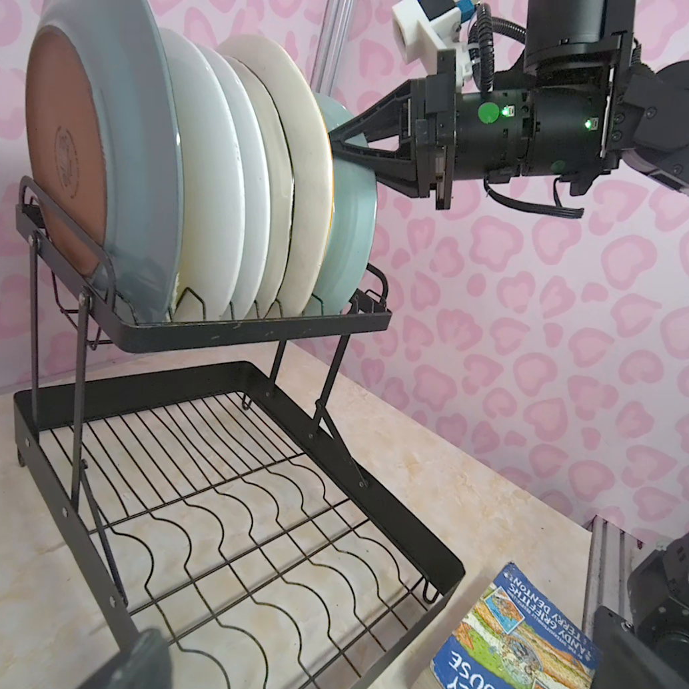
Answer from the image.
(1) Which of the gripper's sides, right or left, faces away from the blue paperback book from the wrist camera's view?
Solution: left
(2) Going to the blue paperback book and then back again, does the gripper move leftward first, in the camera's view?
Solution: no
